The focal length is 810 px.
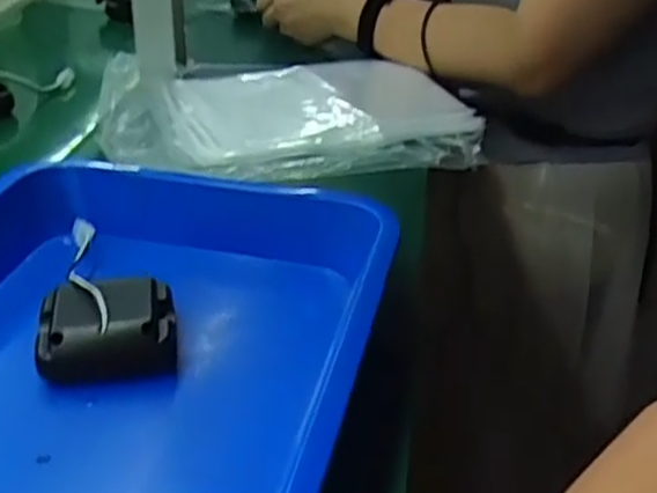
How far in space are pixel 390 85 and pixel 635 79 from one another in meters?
0.280

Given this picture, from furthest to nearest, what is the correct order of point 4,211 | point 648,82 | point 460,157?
point 648,82 → point 460,157 → point 4,211

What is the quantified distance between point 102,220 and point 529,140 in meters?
0.545

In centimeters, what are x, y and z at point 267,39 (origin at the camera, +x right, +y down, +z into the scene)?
(-6.9, -23.5, 92.4)

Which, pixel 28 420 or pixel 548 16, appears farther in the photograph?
pixel 548 16

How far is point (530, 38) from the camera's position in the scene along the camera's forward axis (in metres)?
0.878

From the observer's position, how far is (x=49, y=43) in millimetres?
1177

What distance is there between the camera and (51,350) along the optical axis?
0.406 meters

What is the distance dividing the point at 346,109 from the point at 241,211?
0.784ft

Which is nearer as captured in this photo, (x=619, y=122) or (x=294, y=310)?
(x=294, y=310)

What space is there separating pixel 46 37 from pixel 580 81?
759 mm

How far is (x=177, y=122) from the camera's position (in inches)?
27.99

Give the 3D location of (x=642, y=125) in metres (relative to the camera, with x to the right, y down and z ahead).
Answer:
(0.375, -0.145, 0.986)

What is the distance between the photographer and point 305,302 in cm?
49.4

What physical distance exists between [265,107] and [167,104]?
0.097 metres

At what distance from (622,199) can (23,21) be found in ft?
2.788

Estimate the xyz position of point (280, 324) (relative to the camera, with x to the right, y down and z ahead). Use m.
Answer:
(-0.028, 0.046, 0.478)

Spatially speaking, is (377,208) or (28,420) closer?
(28,420)

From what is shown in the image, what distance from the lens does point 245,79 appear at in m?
0.793

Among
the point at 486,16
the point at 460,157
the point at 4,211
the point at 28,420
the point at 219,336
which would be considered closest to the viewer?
the point at 28,420

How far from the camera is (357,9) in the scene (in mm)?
852

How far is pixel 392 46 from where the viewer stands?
2.974 ft

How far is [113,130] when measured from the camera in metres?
0.695
